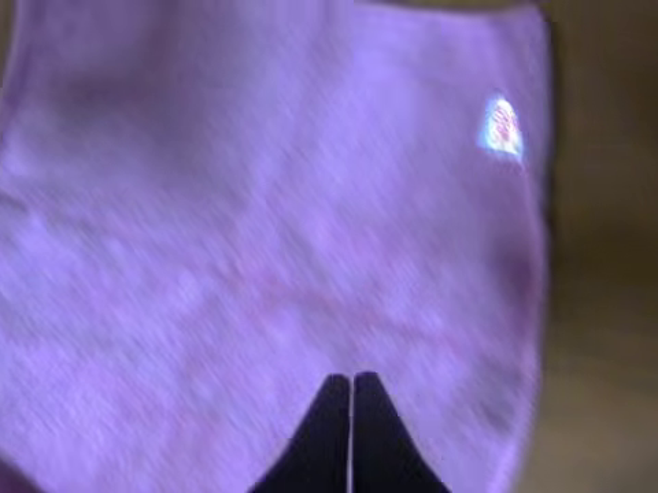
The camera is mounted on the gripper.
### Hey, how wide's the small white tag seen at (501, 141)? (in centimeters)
About 1.6 cm

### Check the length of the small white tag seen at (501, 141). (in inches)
About 0.9 in

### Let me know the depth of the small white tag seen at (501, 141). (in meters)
About 0.193 m

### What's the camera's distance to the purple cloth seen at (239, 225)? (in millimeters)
About 211 mm

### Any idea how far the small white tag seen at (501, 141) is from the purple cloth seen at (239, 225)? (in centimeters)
About 12.5 cm

